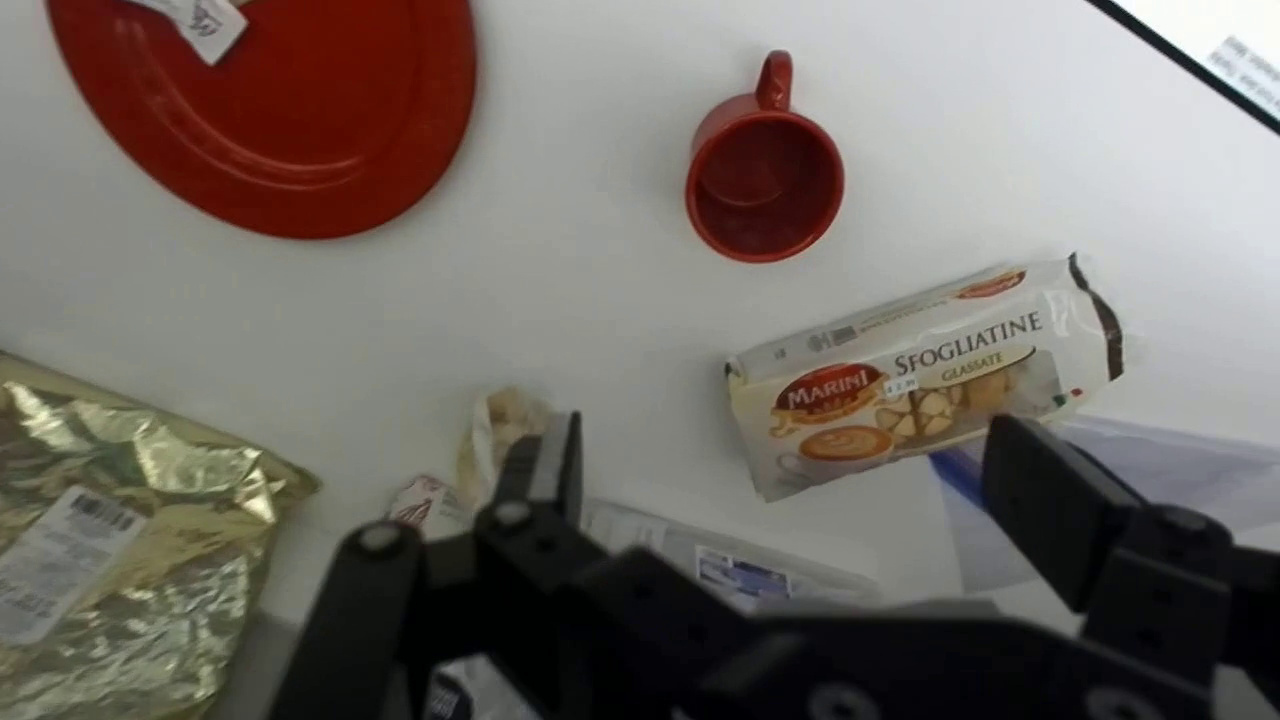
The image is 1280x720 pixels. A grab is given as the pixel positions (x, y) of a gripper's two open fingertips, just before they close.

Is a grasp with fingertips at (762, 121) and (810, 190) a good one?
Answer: No

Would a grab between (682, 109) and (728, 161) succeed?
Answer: Yes

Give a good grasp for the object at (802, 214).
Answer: [[774, 158], [820, 68]]

